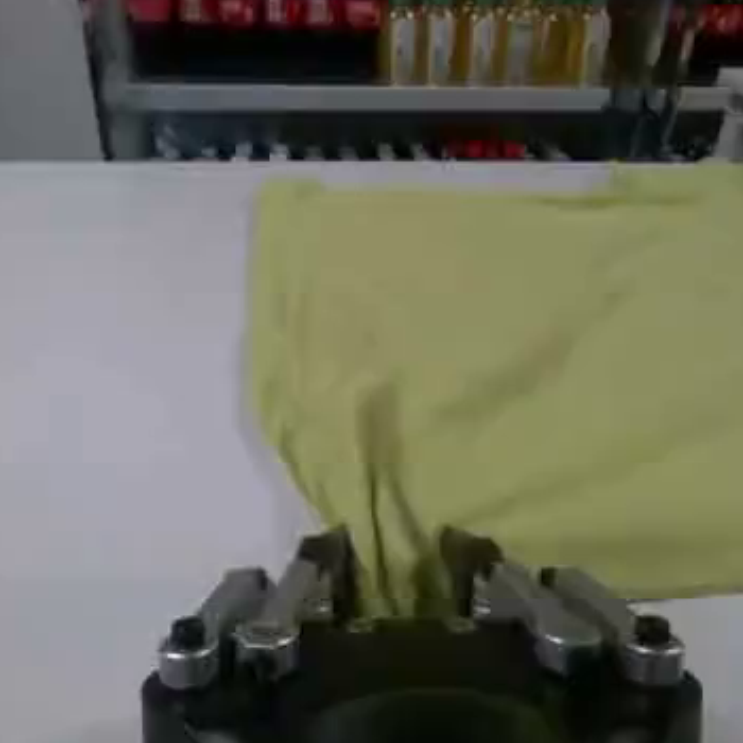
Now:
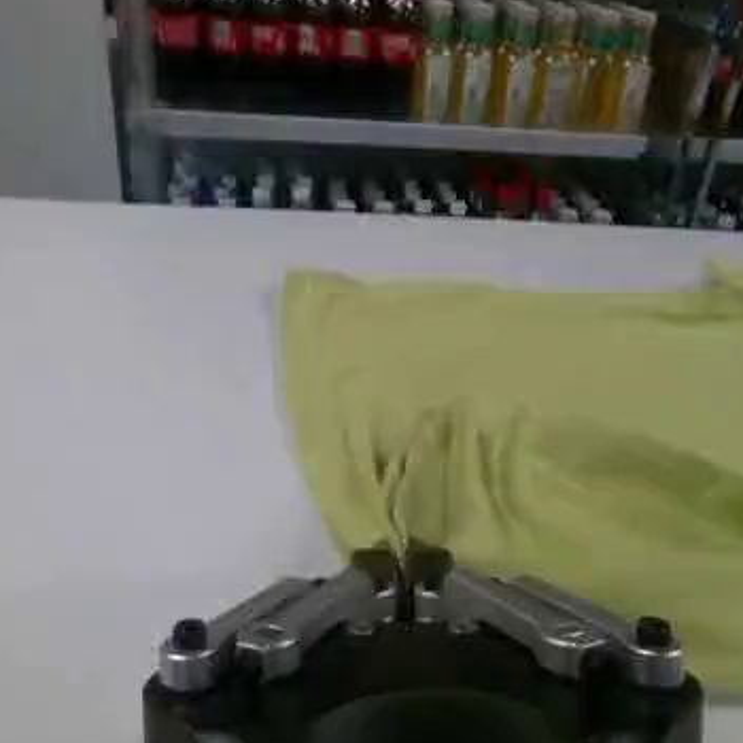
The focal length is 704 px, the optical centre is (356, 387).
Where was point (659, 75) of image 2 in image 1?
[616, 27]
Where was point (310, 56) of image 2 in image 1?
[278, 24]
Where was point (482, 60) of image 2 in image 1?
[446, 20]
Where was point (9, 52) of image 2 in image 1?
out of view
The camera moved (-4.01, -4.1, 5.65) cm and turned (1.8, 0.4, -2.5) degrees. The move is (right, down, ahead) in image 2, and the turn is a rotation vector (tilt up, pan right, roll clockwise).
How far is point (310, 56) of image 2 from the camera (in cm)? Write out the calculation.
Same point in image 1: (278, 24)
Lens distortion: small
Without the rotation = (278, 24) rotated by (-1.8, -0.4, 2.5) degrees = (289, 48)
Disparity in x = 289 − 310 = -21 px
Pixels from centre = 289 − 356 = -67 px
Depth = (focal length × move right − pixels from centre × move ahead) ÷ disparity = (704 × (-4.01) − (-67) × 5.65) ÷ (-21) = (-2823.04 − (-378.55)) ÷ (-21) = -2444.49 ÷ (-21) = 116.4 cm
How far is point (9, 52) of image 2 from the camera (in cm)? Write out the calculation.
Same point in image 1: out of view, so can't triangulate
Depth by eye ≈ 157.7 cm
